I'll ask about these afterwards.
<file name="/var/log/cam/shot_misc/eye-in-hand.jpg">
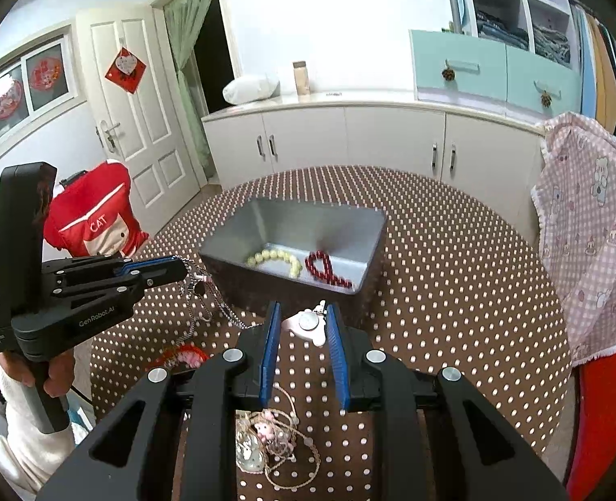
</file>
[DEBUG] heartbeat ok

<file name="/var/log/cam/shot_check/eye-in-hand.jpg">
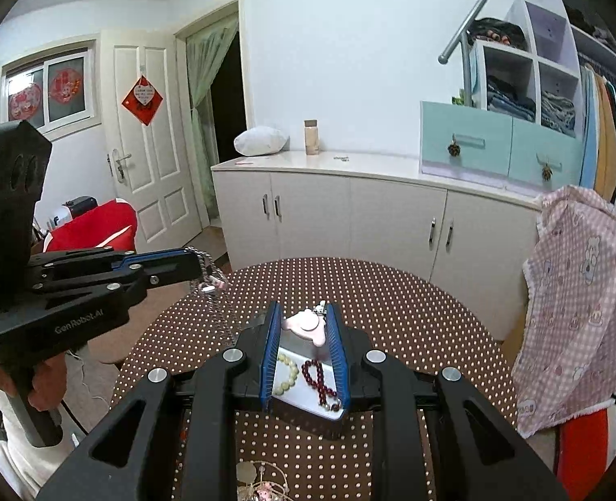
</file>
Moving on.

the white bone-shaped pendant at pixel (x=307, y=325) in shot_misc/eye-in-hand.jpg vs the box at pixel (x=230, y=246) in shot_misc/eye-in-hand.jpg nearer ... white bone-shaped pendant
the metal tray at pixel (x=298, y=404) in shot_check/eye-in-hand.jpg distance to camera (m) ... 0.188
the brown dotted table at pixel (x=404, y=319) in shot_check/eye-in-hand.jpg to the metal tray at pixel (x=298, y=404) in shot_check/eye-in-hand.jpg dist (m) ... 0.229
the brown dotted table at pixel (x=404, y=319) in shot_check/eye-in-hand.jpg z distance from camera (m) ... 0.353
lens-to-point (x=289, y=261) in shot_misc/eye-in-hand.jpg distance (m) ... 0.264
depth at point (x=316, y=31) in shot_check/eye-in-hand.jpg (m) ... 1.015
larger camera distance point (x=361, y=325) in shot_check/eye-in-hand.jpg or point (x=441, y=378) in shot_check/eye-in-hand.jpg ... point (x=361, y=325) in shot_check/eye-in-hand.jpg
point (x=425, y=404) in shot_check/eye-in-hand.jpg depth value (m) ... 0.062
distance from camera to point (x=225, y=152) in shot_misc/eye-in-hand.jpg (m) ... 1.176
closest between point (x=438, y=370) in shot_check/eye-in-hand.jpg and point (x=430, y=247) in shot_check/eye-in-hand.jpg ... point (x=438, y=370) in shot_check/eye-in-hand.jpg
